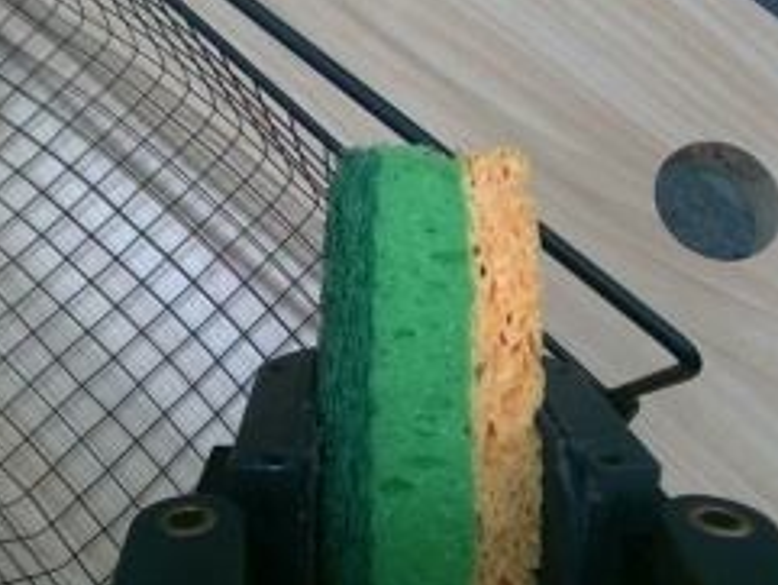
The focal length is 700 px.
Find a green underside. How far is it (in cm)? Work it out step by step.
Pixel: (398, 279)
Endpoints: (327, 447), (469, 447)
Size in pixels = 469 − 327 = 142 px
Actual size ≈ 1.6 cm
Depth = focal length × actual size / size in pixels = 700 × 1.6 / 142 = 7.9 cm
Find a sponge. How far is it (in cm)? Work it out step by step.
Pixel: (427, 350)
Endpoints: (323, 447), (536, 449)
Size in pixels = √((536 − 323)² + (449 − 447)²) = 213 px
Actual size ≈ 2.4 cm
Depth = focal length × actual size / size in pixels = 700 × 2.4 / 213 = 7.9 cm
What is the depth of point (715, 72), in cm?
27.8
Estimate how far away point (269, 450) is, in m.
0.078
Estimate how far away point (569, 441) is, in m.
0.078
